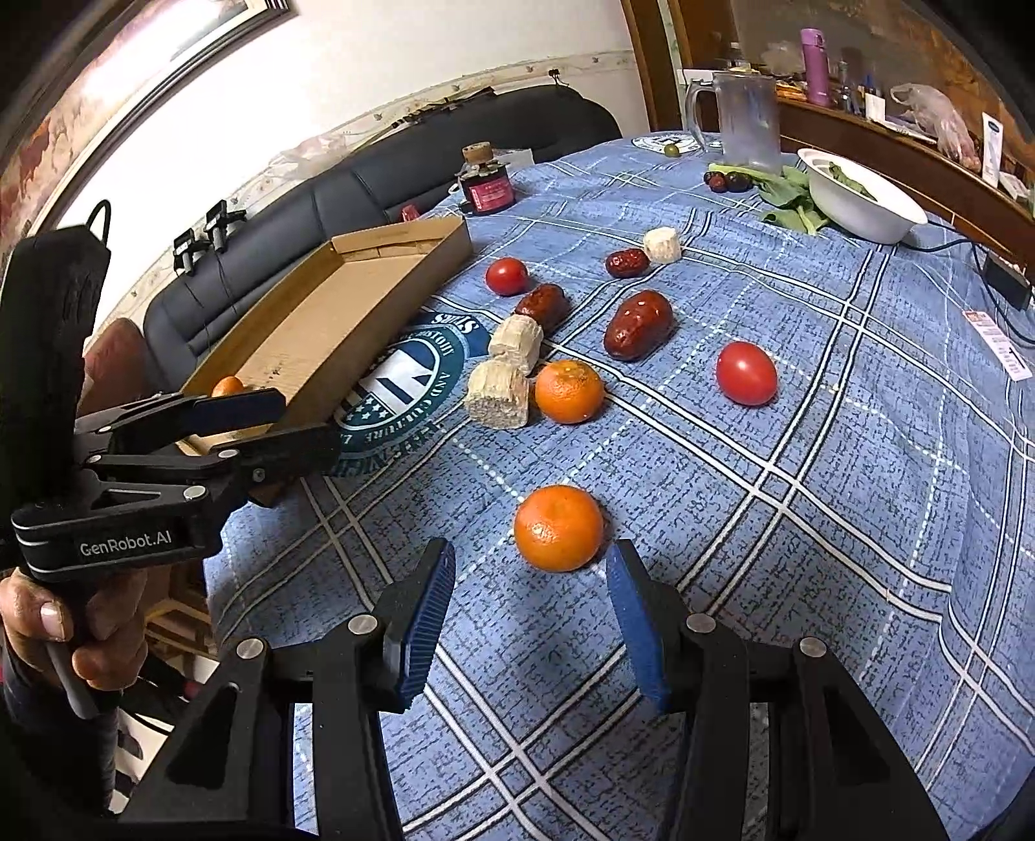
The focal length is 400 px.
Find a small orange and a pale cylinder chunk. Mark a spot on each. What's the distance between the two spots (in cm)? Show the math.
Small orange: at (569, 389), depth ≈ 18.4 cm
Pale cylinder chunk: at (497, 387), depth ≈ 19.1 cm
Gap in the image plane ≈ 3.4 cm
Depth gap = 19.1 - 18.4 = 0.7 cm
Total distance = √(gap in the image plane² + depth gap²) = √(3.4² + 0.7²) = 3.5 cm
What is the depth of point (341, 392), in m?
0.250
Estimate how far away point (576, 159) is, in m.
0.476
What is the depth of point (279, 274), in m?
0.981
